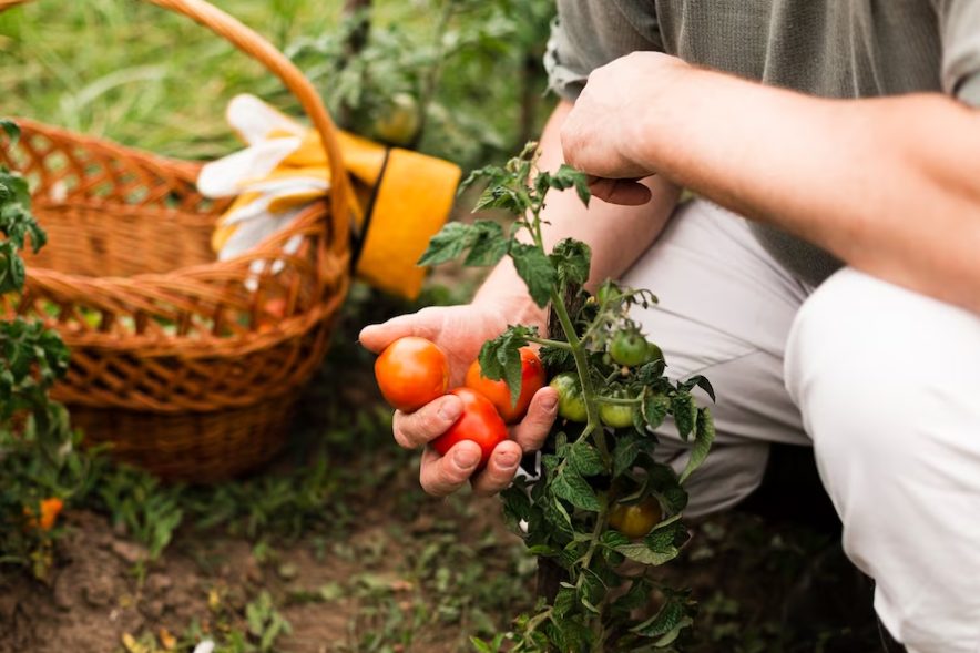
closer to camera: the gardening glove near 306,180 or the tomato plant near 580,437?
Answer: tomato plant
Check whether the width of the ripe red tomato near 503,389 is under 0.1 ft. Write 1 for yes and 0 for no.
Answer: 0
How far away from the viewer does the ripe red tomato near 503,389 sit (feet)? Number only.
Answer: 4.3
